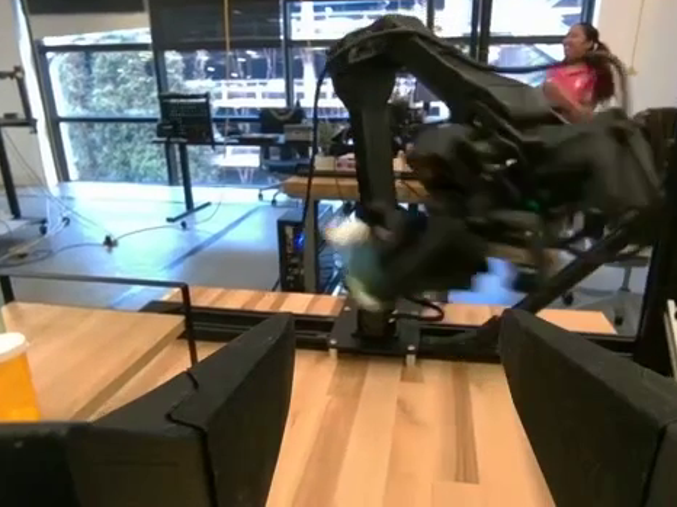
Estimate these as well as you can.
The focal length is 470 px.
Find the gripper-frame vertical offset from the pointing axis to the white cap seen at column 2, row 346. Down: 96 millimeters
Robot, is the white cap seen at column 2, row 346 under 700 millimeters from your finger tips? Yes
